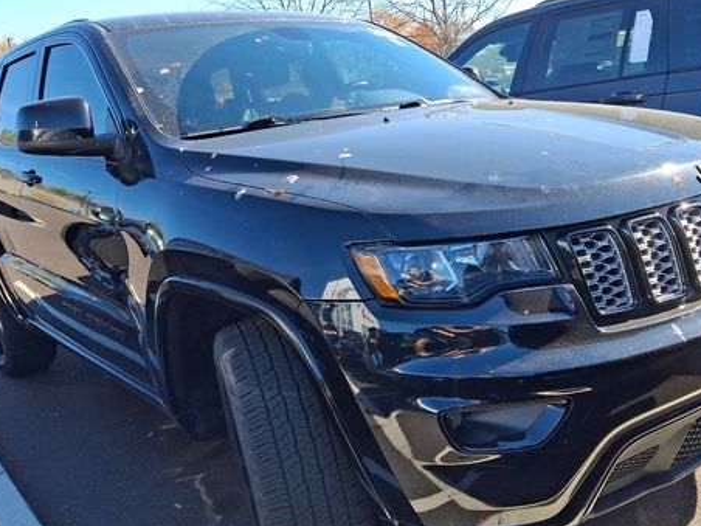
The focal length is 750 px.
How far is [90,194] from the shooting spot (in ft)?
9.43

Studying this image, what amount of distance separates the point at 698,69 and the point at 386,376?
3541 mm

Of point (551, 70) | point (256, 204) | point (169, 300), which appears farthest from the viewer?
point (551, 70)

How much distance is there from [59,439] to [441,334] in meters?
2.78

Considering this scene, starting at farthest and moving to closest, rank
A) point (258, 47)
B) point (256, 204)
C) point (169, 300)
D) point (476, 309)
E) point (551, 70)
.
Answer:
1. point (551, 70)
2. point (258, 47)
3. point (169, 300)
4. point (256, 204)
5. point (476, 309)

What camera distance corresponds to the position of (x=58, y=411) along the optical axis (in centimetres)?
415

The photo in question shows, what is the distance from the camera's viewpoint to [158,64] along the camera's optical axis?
286cm

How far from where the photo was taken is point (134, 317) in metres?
2.72

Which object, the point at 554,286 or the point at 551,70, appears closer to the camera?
the point at 554,286

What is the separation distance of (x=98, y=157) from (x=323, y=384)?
4.95 feet

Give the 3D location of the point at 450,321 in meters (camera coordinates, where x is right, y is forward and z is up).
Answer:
(0.22, 1.66, -0.13)

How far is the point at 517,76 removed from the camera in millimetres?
5427

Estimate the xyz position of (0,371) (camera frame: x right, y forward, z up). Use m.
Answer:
(-2.22, 4.91, -0.69)

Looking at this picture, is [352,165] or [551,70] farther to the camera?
[551,70]

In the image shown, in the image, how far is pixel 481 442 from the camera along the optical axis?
65.5 inches

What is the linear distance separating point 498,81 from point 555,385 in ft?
15.1

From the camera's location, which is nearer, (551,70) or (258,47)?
(258,47)

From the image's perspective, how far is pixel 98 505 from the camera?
122 inches

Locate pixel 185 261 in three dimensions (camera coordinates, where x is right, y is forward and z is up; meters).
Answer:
(-0.49, 2.26, 0.00)

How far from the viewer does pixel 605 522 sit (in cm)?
250

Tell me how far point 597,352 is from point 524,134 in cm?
84

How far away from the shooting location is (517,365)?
5.32ft

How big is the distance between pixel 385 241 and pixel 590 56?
386 cm
